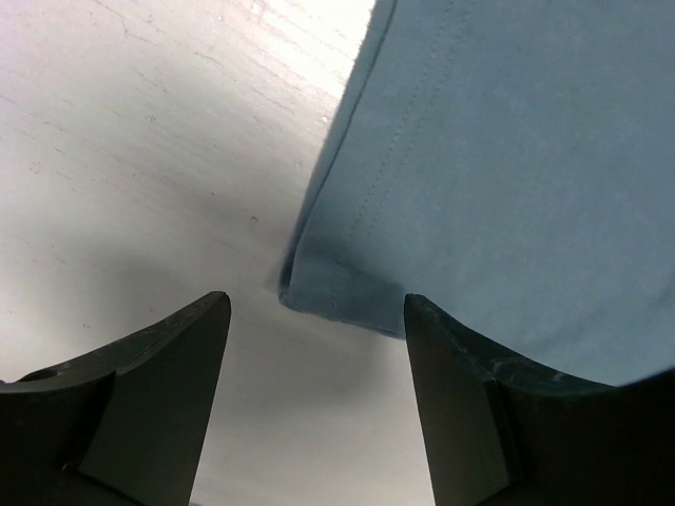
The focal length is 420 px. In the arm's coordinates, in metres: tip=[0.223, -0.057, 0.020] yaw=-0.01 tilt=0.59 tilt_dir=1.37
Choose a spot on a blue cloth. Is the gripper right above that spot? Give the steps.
Blue cloth: at (493, 179)
Where the gripper would land: (312, 292)
Offset right in the picture ≈ 0.066 m
Offset up in the picture ≈ 0.043 m
Picture right, in the arm's axes = (cos(yaw), sin(yaw)) = (cos(-0.01), sin(-0.01)) = (1.000, -0.010)
Picture up, in the arm's axes = (-sin(yaw), cos(yaw)) = (0.010, 1.000)
Move = offset right * picture right + offset up * picture up = 0.066 * (1.000, -0.010) + 0.043 * (0.010, 1.000) = (0.066, 0.042) m
Target = tip + move = (0.223, -0.057) + (0.066, 0.042) = (0.289, -0.015) m
Distance to move = sqrt(0.066^2 + 0.042^2) = 0.078 m
Lined up (within 0.02 m)? 0.078 >= 0.02, so no
